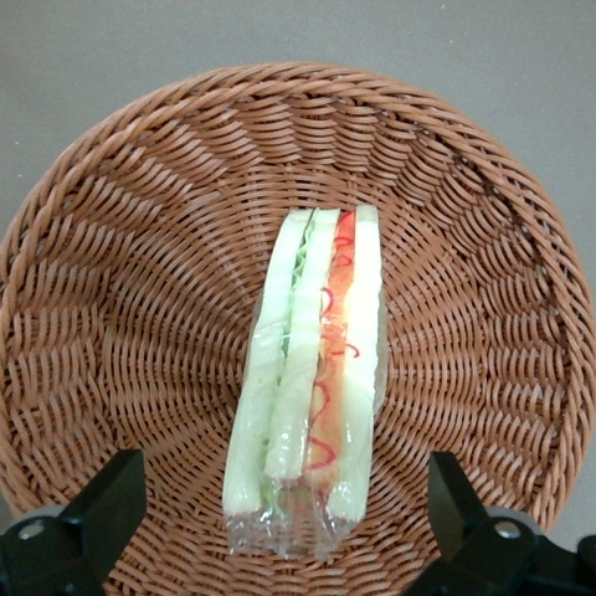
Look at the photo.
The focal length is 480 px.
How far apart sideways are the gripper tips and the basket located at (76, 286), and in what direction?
0.114m to the left
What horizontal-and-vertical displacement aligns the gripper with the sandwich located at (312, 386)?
0.007m to the right, 0.021m up
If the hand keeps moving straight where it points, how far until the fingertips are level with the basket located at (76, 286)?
0.090m
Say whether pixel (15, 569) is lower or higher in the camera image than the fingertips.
lower
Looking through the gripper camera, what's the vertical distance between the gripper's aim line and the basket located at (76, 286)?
0.048m up
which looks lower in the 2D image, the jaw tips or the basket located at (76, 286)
the jaw tips
